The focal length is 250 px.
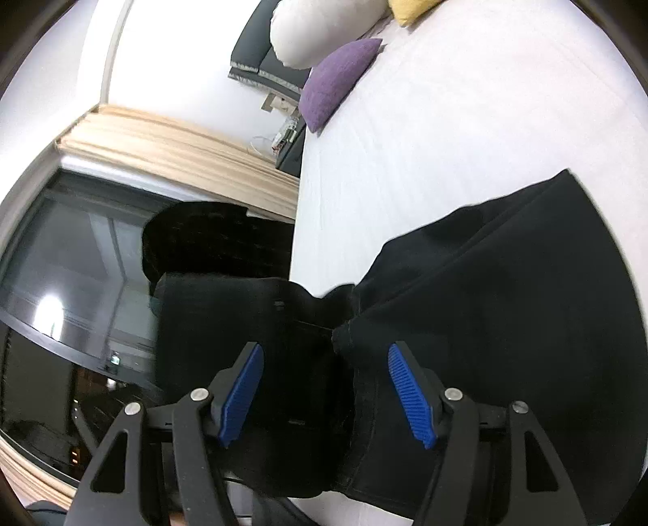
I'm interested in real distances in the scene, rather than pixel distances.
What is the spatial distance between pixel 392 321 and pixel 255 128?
7.349ft

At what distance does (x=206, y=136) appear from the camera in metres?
1.671

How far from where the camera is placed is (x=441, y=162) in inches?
9.03

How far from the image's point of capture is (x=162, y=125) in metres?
1.477

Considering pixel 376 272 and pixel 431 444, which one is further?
pixel 376 272

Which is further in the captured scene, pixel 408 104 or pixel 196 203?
pixel 196 203

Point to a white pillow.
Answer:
(319, 24)

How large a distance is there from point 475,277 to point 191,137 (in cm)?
219.4

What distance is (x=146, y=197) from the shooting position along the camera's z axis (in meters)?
1.460

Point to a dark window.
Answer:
[60, 307]

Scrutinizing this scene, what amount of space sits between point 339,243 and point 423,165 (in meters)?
0.177

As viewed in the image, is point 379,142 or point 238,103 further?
point 238,103

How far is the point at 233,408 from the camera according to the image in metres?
0.070

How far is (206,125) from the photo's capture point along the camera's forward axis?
1.748 meters

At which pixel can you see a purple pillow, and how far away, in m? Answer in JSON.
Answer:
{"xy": [340, 81], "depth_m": 0.618}

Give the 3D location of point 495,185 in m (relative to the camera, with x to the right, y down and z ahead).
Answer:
(0.141, -0.079, 0.164)

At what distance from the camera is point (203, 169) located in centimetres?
151.3

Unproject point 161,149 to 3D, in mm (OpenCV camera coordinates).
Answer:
(-1227, -982, 1395)

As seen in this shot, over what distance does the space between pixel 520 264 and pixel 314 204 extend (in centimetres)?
49.7

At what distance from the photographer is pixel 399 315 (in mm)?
173

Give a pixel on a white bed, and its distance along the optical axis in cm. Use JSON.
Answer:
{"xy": [425, 121], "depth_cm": 27.0}
